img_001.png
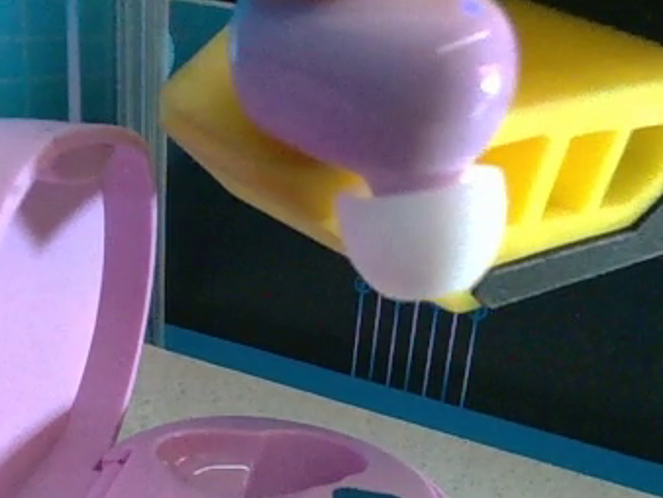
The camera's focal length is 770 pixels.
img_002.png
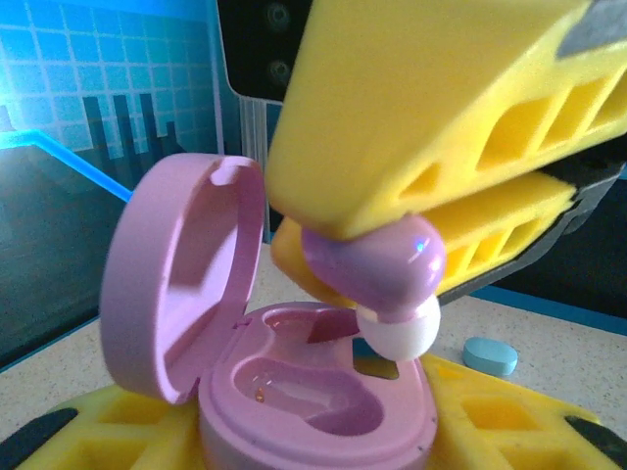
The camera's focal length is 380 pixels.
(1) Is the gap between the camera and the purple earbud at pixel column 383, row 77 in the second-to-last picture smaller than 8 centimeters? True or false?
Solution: True.
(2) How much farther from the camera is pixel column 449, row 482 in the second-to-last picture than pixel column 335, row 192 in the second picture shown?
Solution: 53.7 centimeters.
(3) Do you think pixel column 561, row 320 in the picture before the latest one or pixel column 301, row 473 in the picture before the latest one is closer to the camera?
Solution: Pixel column 301, row 473 in the picture before the latest one.
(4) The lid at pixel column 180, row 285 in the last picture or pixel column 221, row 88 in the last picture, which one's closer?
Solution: The lid at pixel column 180, row 285 in the last picture.
